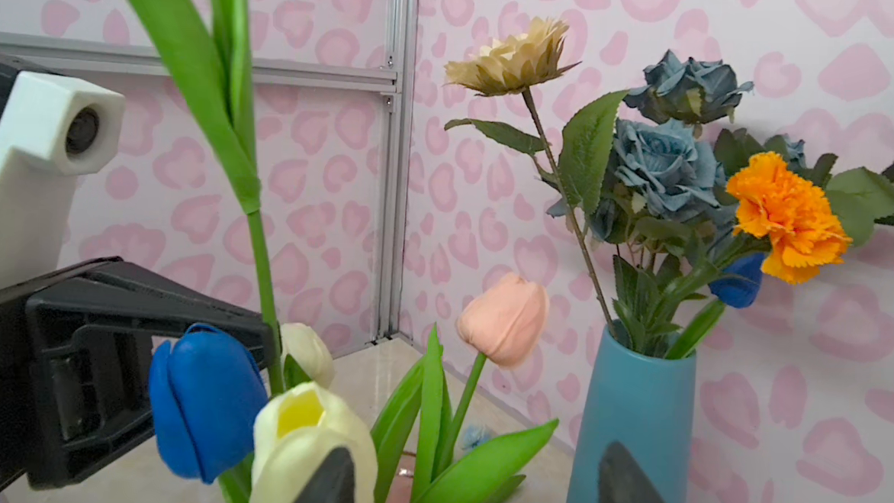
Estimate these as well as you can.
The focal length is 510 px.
Operator: Told to pick the object farther left in the photo, which should the robot choose: the blue tulip at (206, 386) or the pink tulip at (501, 323)?
Robot: the blue tulip
Operator: On the horizontal interval spanning the centers of the pink tulip at (501, 323) and the cream tulip at (307, 424), which end, left or right, is the cream tulip at (307, 424) at?
Robot: left
